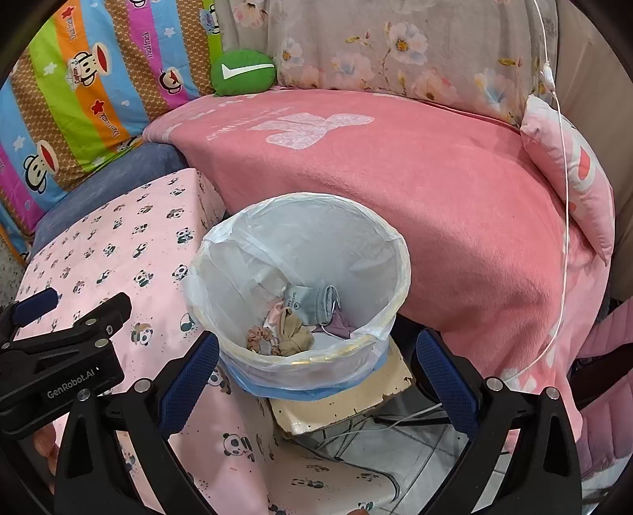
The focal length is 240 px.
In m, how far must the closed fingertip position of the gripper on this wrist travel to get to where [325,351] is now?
0.07

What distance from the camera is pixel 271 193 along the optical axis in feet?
1.46

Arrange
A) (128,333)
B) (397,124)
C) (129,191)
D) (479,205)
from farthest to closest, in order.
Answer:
(129,191), (397,124), (479,205), (128,333)

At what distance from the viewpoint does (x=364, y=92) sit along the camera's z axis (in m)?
0.78

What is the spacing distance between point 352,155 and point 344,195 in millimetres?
88

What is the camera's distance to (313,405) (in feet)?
1.24

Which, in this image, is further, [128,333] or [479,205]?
[479,205]

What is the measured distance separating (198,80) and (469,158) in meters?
1.27

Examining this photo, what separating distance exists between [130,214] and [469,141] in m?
0.74

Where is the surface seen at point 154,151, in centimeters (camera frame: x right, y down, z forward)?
(-60.0, -42.4, 68.3)

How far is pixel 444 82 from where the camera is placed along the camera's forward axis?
0.57m

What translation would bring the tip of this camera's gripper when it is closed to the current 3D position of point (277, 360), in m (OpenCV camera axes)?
(-0.033, 0.038, 0.054)

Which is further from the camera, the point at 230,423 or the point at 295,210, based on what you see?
the point at 295,210

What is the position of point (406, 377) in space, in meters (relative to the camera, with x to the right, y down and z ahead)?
(0.164, 0.204, 0.400)

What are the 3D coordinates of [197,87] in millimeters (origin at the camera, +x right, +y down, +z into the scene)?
(-619, -919, 893)

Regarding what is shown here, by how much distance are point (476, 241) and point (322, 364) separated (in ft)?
0.73

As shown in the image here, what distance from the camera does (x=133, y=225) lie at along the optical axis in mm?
354

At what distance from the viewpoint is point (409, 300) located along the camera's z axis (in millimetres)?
372

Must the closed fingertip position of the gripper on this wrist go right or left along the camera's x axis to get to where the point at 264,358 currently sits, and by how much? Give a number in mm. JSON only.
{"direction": "left", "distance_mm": 44}

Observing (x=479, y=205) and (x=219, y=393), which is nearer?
(x=219, y=393)

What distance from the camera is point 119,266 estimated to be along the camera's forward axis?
0.941 feet

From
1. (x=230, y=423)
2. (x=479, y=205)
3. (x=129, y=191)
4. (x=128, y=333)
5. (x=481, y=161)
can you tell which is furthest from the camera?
(x=129, y=191)

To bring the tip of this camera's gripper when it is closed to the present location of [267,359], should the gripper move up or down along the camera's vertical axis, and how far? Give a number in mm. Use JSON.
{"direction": "down", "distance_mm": 37}

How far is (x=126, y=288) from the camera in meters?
0.26

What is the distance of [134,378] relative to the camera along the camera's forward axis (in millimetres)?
181

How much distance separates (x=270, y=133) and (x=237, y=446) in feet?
1.72

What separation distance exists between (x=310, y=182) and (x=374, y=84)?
0.75m
